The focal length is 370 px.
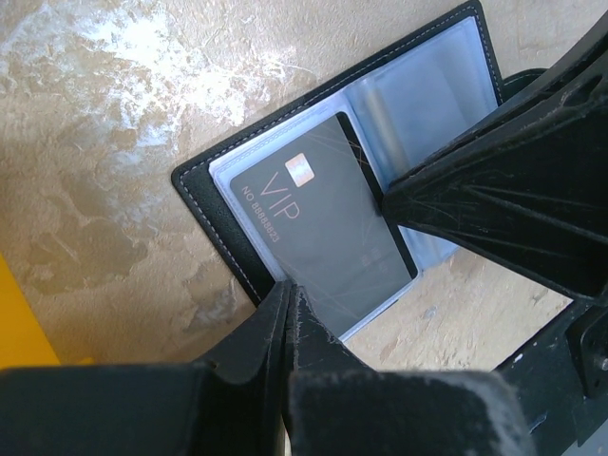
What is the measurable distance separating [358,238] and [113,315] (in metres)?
0.104

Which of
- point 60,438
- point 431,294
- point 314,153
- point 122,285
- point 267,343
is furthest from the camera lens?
point 431,294

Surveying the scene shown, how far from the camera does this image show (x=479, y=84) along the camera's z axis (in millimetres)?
182

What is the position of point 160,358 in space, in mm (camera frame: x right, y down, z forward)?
(-59, 50, 145)

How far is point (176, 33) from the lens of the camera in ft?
0.407

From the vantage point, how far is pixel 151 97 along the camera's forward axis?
0.125 m

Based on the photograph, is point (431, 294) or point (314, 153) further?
point (431, 294)

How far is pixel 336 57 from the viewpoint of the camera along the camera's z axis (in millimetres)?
149

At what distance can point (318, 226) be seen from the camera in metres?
0.161

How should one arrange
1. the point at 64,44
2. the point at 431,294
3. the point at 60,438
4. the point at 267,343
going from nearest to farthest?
the point at 60,438
the point at 267,343
the point at 64,44
the point at 431,294

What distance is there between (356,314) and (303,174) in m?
0.073

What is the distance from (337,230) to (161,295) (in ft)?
0.254

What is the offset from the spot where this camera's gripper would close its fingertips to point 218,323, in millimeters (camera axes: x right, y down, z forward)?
(-29, 14, 4)

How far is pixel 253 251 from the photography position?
0.496 ft

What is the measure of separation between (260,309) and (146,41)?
0.313 feet

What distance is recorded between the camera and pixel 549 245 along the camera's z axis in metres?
0.121

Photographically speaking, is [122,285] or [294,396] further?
[122,285]

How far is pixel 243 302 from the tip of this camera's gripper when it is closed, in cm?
2.1

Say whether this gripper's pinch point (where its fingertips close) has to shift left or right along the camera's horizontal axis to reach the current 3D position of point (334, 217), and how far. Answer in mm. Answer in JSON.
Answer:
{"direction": "right", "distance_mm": 19}

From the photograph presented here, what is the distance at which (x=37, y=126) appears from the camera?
0.373ft

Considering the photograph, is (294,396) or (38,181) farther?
(38,181)

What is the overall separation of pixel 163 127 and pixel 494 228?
12.0 centimetres

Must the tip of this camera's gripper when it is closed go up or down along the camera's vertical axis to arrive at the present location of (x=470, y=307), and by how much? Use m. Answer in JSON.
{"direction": "down", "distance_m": 0.020}

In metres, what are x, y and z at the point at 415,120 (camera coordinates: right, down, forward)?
(0.049, -0.051, 0.171)

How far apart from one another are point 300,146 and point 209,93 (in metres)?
0.040

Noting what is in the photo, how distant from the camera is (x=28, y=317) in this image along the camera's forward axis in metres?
0.117

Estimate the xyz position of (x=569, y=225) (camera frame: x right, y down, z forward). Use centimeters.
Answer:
(7.9, -0.2, 11.1)
